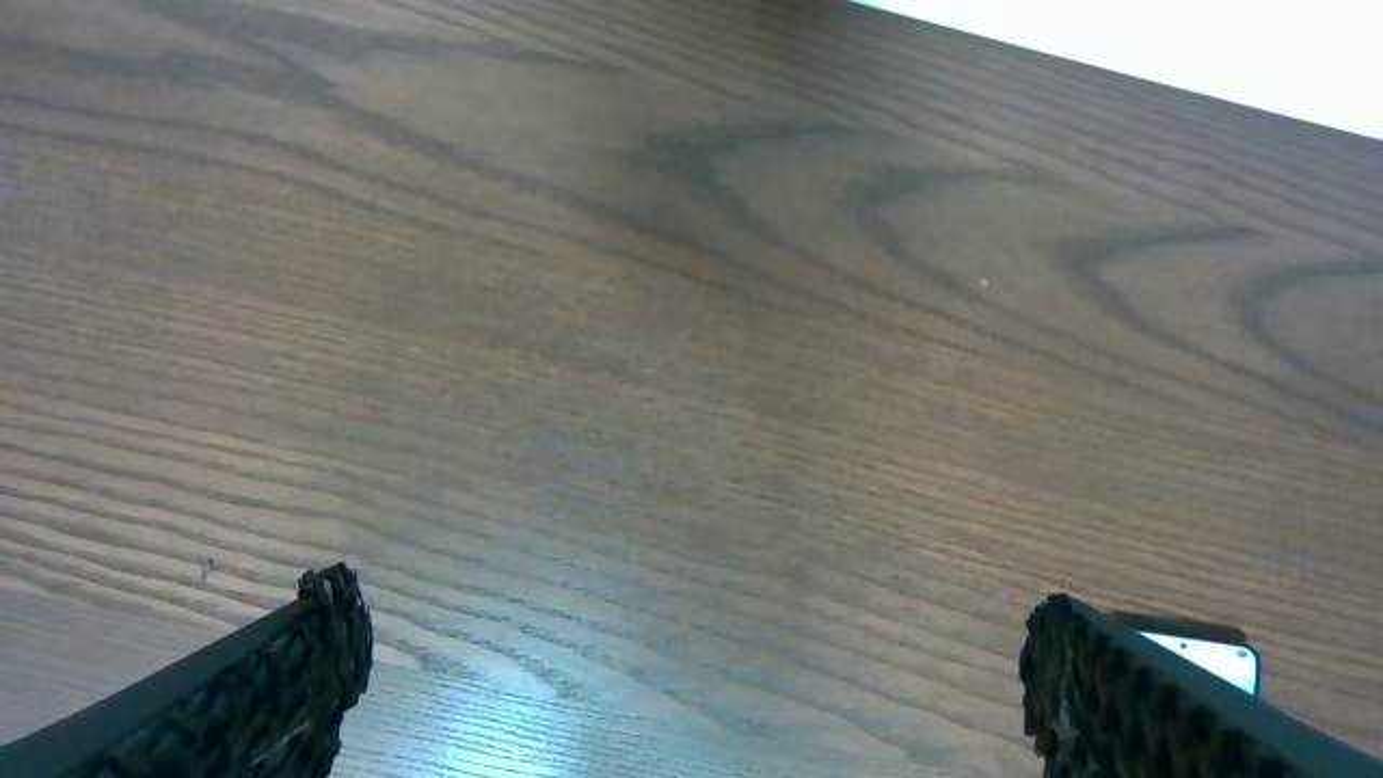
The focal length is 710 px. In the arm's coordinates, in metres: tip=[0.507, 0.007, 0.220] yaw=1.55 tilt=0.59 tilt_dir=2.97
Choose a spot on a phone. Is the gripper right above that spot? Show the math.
Phone: pixel (1213, 647)
Spot straight below the gripper: (644, 528)
Offset right in the picture ≈ 0.265 m
Offset up in the picture ≈ -0.053 m
Picture right, in the arm's axes = (cos(yaw), sin(yaw)) = (cos(1.55), sin(1.55)) = (0.021, 1.000)
Picture up, in the arm's axes = (-sin(yaw), cos(yaw)) = (-1.000, 0.021)
Move = offset right * picture right + offset up * picture up = 0.265 * (0.021, 1.000) + (-0.053) * (-1.000, 0.021) = (0.059, 0.264) m
New position = tip + move = (0.507, 0.007) + (0.059, 0.264) = (0.566, 0.271) m
Distance to move = sqrt(0.059^2 + 0.264^2) = 0.271 m
Lined up (within 0.02 m)? 0.271 >= 0.02, so no
